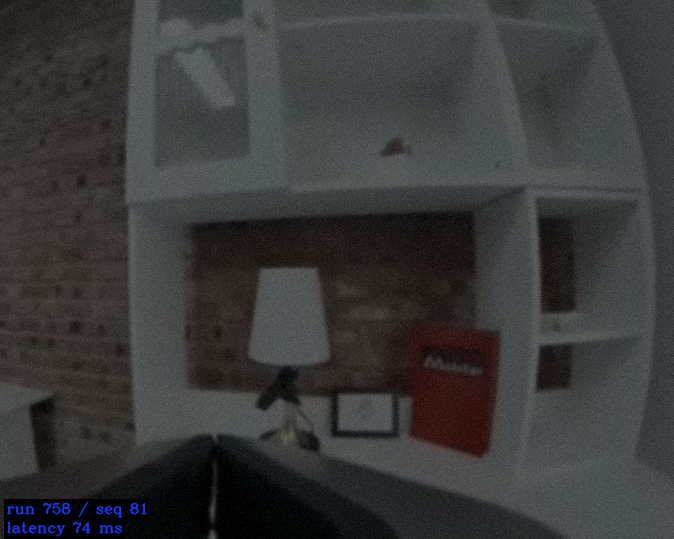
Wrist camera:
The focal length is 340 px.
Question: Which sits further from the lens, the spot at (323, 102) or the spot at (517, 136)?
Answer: The spot at (323, 102).

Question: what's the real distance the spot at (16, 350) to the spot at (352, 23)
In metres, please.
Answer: 1.388 meters.

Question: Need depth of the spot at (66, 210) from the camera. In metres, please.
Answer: 0.843 meters.

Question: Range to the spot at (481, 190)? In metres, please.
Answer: 0.632 meters.

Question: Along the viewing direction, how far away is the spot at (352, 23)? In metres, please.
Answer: 0.584 meters.

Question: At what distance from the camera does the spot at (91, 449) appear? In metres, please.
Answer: 0.833 meters.

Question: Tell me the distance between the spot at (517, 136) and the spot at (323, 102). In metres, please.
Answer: 0.449 meters.

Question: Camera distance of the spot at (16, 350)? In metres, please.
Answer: 0.819 meters.

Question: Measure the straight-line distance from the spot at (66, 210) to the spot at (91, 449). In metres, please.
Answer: 0.813 meters.

